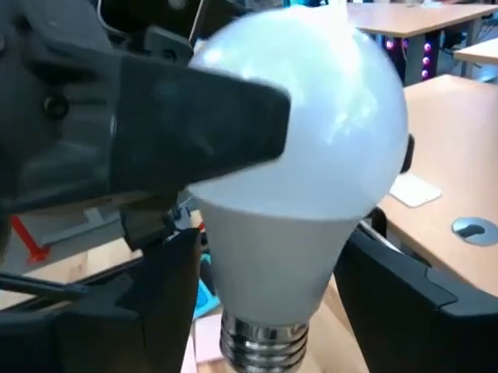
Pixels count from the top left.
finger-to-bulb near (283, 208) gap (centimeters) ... 4
